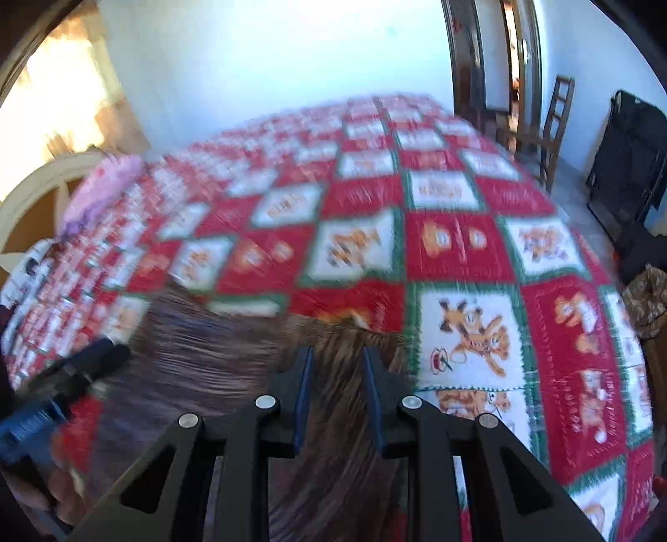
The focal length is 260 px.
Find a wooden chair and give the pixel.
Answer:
(550,125)

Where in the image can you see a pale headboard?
(38, 188)

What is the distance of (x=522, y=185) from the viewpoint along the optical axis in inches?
9.88

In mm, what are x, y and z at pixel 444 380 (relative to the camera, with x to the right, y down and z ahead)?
(63, 54, 132)

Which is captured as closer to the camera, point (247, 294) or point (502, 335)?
point (502, 335)

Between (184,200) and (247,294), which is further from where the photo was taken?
(184,200)

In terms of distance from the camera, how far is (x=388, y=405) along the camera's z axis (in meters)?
0.073

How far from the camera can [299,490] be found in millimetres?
87

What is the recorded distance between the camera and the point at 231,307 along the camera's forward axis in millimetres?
213

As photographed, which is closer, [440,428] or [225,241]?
[440,428]

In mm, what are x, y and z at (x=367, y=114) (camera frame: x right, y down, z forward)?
(83, -451, 558)

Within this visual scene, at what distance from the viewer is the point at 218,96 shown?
4.899 ft

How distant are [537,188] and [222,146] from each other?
0.890 meters

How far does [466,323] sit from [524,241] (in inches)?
4.55

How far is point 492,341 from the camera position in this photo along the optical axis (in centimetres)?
14.0

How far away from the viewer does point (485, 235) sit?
20.3 cm

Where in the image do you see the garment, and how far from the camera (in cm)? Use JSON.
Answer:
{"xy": [200, 367], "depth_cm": 13.8}

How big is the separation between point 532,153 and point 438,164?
5.522 ft

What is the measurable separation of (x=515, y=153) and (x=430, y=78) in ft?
2.700

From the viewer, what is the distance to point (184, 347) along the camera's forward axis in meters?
0.148
